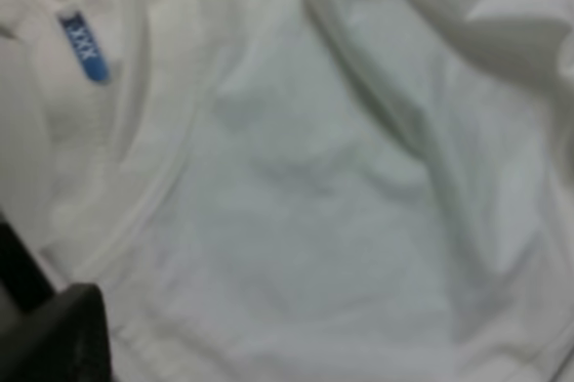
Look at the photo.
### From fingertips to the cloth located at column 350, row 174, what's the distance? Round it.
15 cm.

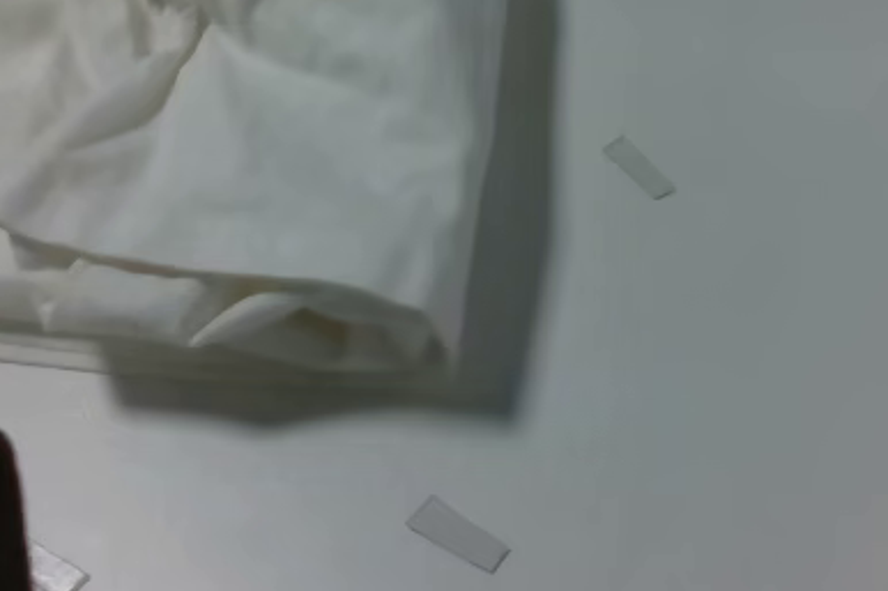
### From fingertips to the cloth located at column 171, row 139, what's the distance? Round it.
35 cm.

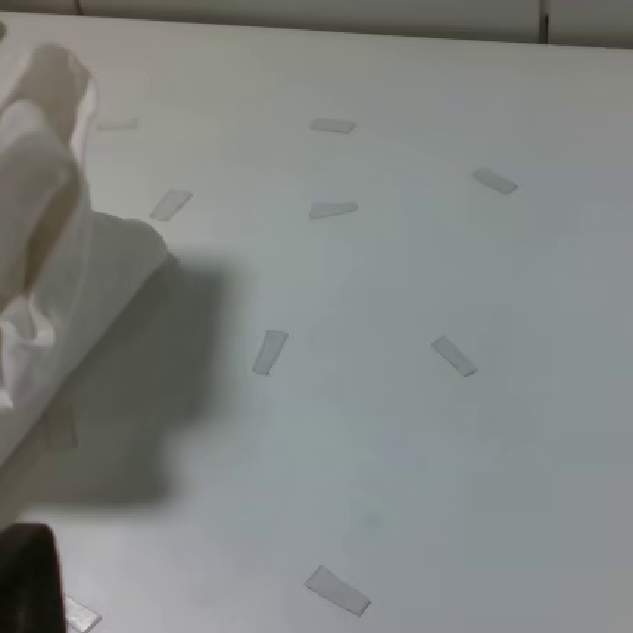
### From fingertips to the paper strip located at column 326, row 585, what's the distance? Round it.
28 cm.

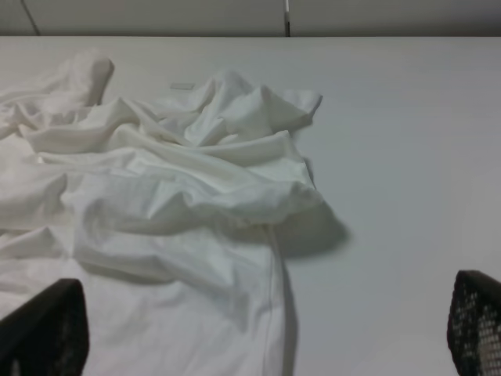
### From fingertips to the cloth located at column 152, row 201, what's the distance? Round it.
33 cm.

